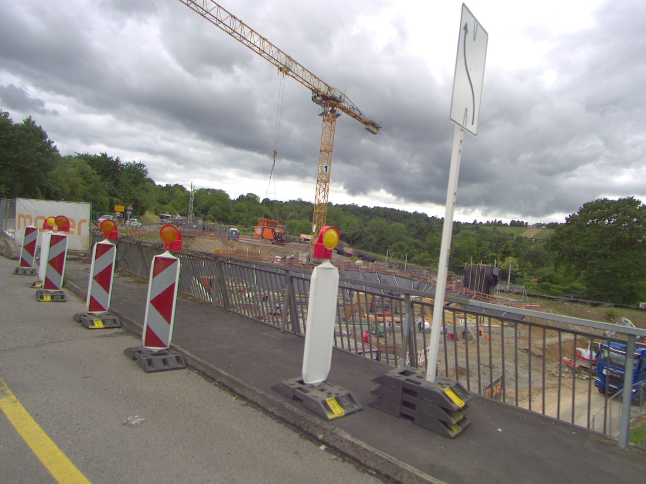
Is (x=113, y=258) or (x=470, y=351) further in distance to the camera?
(x=470, y=351)

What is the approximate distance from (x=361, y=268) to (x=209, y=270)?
2444 inches

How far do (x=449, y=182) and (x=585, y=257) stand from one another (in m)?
85.2

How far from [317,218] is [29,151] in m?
37.5

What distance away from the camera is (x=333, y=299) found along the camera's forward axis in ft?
12.1

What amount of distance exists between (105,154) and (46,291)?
80892 millimetres

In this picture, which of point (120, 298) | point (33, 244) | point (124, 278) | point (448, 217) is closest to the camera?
point (448, 217)

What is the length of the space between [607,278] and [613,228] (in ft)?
36.2

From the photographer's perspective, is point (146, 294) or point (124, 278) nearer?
point (146, 294)

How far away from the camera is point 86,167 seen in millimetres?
72534

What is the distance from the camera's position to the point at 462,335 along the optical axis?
128ft

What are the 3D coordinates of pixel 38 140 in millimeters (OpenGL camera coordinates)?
(-32342, 11091, -48072)

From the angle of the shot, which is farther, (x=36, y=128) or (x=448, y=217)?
(x=36, y=128)

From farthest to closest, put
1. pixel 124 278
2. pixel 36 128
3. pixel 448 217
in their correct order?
pixel 36 128
pixel 124 278
pixel 448 217

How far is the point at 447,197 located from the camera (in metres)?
3.27

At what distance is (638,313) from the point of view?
55.2m

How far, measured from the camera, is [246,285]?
7.26 m

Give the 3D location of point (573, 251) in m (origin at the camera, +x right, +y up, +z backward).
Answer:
(50.12, -1.89, -76.69)

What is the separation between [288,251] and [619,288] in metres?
63.1

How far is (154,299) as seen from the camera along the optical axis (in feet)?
25.6

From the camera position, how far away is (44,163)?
47.8 m

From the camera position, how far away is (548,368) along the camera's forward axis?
3118cm

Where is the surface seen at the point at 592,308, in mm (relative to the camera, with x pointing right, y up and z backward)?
(42445, -10111, -59900)
